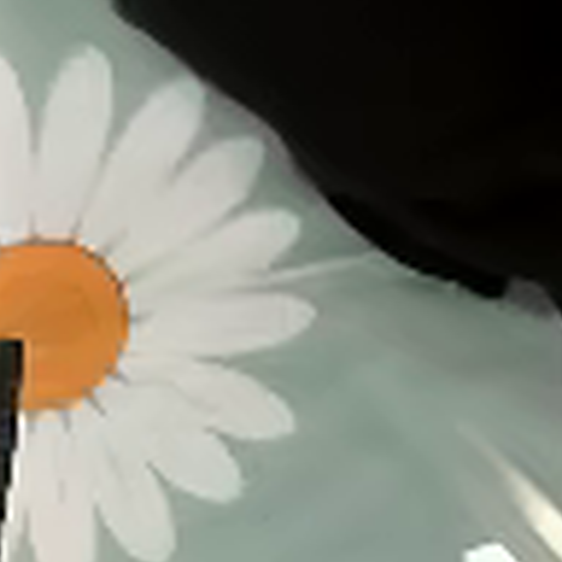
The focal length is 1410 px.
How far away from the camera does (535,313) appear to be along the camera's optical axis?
1.101 ft

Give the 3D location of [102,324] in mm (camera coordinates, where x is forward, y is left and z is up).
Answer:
(304, 38, -9)

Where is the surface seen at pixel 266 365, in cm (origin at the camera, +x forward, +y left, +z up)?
(31.7, 0.3, -1.9)

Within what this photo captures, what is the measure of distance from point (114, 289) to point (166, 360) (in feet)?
0.065

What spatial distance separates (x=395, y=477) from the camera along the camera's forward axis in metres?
0.333

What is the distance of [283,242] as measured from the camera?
313 millimetres

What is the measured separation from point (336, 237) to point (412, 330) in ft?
0.097

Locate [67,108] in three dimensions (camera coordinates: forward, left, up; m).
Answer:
(0.292, 0.044, 0.036)

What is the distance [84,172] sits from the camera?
29.6 centimetres

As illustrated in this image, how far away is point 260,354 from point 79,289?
4.4 centimetres

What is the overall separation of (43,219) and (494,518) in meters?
0.132

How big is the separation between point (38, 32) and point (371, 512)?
135 millimetres

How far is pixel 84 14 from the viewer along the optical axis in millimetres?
289

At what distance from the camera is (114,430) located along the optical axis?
0.308m

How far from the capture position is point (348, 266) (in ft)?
1.045

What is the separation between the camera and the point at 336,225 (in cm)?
31.6

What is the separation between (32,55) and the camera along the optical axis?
28.8 centimetres

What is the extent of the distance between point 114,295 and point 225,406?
3.6cm
